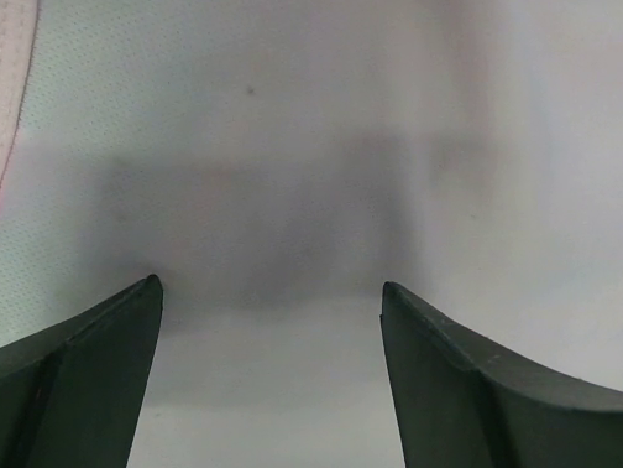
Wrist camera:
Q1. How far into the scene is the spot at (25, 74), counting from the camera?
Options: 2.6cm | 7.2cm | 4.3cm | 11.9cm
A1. 11.9cm

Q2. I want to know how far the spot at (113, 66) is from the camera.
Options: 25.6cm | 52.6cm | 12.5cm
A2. 12.5cm

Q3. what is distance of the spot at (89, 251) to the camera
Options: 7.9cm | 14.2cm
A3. 14.2cm

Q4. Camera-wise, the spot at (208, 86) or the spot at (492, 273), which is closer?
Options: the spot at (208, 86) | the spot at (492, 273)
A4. the spot at (208, 86)

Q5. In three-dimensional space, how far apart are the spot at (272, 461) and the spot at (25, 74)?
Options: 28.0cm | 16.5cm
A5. 16.5cm

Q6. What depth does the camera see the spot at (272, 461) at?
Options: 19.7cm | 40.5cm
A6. 19.7cm

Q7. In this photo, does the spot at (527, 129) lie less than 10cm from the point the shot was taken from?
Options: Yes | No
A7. No

